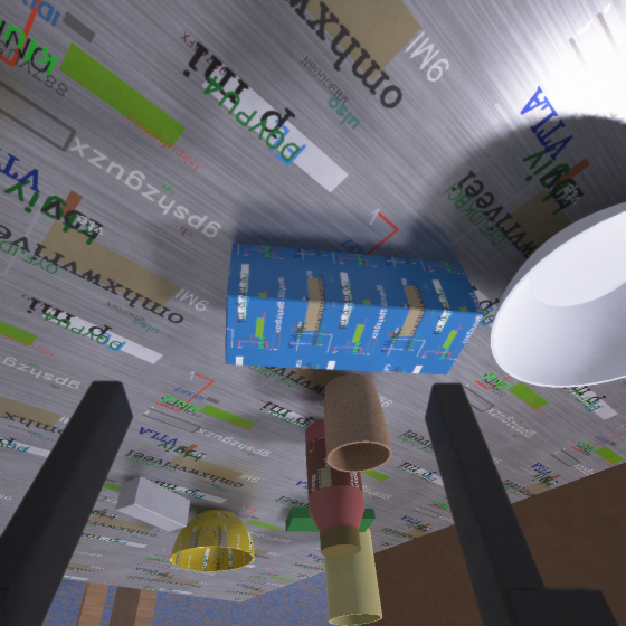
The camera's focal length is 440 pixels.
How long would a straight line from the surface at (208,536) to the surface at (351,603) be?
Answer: 19 cm.
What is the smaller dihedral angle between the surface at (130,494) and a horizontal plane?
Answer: 89°.
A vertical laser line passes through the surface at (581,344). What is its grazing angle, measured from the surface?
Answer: 43°.
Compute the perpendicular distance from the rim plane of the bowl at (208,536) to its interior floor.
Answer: 4 cm.
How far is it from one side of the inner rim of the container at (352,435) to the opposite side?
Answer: 4 cm.
